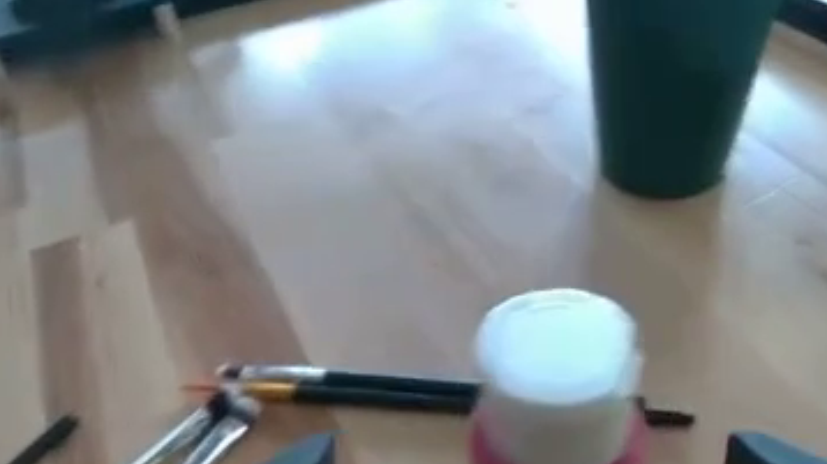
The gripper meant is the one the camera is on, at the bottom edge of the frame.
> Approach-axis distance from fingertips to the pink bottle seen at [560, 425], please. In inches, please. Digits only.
0.4
